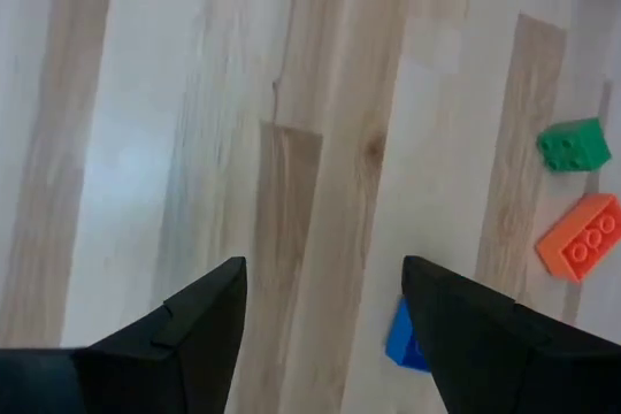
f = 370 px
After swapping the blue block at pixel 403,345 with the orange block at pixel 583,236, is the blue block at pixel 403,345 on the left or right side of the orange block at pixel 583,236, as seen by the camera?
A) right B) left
A
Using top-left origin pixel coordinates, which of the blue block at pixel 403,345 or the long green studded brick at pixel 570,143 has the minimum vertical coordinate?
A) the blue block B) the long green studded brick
B
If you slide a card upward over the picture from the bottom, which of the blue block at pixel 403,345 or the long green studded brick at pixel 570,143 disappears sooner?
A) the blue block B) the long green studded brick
A
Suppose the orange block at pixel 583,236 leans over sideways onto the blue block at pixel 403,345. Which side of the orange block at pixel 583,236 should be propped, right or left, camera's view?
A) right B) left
B
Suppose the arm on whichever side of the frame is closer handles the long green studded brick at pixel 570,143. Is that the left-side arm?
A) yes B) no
B
